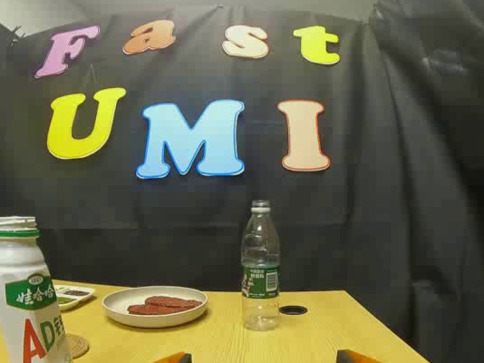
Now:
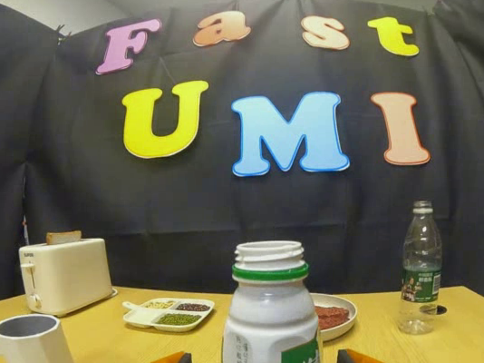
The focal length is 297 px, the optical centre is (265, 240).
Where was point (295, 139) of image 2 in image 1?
[195, 144]
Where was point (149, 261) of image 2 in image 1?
[59, 255]
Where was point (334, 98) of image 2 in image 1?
[239, 106]
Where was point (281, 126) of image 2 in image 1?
[184, 132]
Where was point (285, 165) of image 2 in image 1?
[184, 169]
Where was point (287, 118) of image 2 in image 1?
[191, 124]
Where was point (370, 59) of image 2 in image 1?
[285, 67]
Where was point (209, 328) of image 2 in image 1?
[83, 310]
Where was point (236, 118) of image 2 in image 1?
[145, 123]
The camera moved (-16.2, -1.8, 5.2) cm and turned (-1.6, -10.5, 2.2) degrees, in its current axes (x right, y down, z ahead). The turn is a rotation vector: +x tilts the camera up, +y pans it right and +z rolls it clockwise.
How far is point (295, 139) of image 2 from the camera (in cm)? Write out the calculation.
Match in image 1: (195, 144)
Lens distortion: too large to triangulate
Estimated depth: about 84.2 cm
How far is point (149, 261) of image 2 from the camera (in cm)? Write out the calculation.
Match in image 1: (59, 255)
Lens distortion: too large to triangulate
Estimated depth: about 88.3 cm
